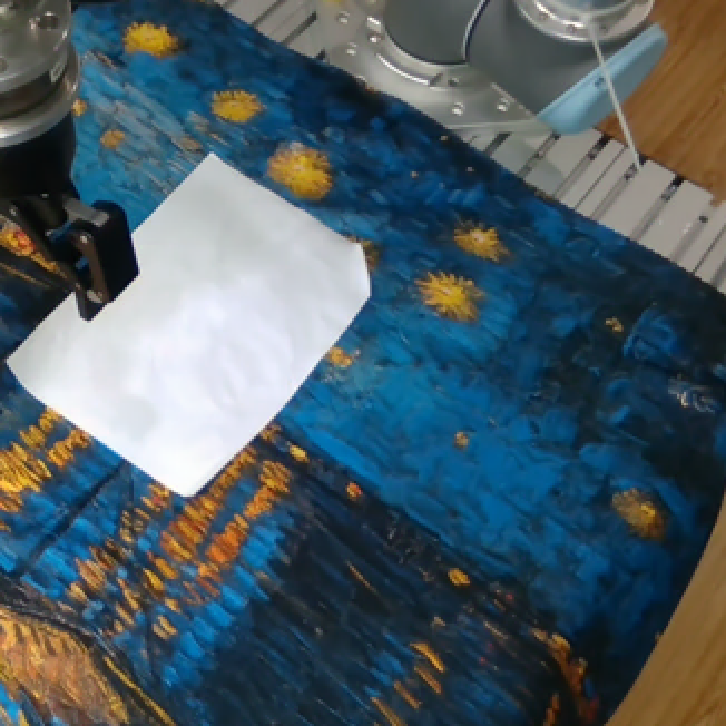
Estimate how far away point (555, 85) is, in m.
0.874
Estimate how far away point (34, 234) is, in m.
0.571
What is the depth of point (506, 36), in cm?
88.9
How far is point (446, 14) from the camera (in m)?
0.928
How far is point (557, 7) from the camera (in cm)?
82.0
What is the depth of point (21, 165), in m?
0.517
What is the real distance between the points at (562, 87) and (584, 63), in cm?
2.8
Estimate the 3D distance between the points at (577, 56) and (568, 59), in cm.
0.7
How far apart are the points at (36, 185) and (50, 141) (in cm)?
2.7
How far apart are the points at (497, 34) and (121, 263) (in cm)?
48.6
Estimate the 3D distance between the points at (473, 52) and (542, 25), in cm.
9.7
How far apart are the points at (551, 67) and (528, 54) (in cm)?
2.2
